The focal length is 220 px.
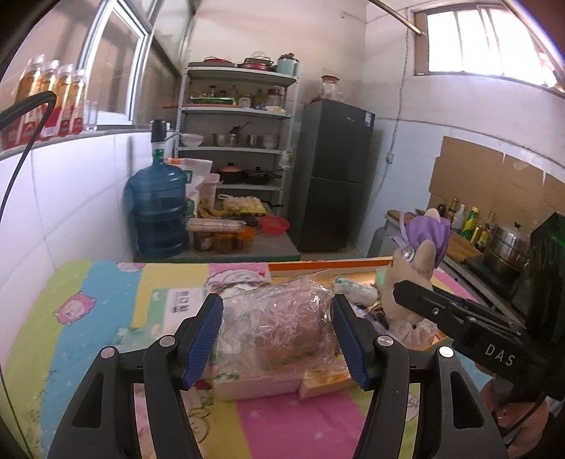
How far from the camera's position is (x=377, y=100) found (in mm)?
1791

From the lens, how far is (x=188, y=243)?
0.991 m

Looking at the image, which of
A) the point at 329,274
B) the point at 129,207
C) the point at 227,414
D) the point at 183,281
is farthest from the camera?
the point at 129,207

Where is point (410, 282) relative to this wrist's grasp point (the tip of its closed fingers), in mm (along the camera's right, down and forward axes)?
(94, -6, 2)

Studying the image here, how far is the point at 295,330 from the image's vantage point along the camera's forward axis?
99mm

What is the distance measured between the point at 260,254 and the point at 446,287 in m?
0.791

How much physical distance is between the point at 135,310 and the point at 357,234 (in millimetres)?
2363

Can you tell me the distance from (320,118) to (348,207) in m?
0.905

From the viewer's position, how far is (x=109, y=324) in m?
0.225

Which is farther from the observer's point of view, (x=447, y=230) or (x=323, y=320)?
(x=447, y=230)

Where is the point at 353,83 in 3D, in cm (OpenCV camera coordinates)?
(88.3, -187.1, 196.1)

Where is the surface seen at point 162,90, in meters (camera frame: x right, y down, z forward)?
(-1.091, -1.428, 1.475)

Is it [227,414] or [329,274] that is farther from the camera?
[329,274]

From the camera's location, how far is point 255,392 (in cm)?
17.6

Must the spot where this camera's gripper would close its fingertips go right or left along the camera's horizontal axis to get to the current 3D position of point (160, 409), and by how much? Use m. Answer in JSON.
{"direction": "left", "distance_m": 0.034}

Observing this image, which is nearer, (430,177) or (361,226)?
(430,177)

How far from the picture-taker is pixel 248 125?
6.362 feet

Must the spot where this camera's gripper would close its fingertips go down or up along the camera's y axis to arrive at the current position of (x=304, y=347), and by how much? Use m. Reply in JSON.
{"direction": "down", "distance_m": 0.019}

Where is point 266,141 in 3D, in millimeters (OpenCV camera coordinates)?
(-116, -990, 2004)

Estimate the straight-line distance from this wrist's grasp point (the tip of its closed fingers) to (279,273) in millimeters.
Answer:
250

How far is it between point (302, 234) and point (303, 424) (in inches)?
76.97

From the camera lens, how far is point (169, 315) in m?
0.195

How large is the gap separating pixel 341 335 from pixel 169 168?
94.5 centimetres

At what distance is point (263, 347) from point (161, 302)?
16.2cm

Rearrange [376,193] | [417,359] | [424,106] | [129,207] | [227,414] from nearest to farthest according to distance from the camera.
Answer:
1. [417,359]
2. [227,414]
3. [129,207]
4. [424,106]
5. [376,193]

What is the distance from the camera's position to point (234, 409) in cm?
17.2

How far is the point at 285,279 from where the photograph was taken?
1.251ft
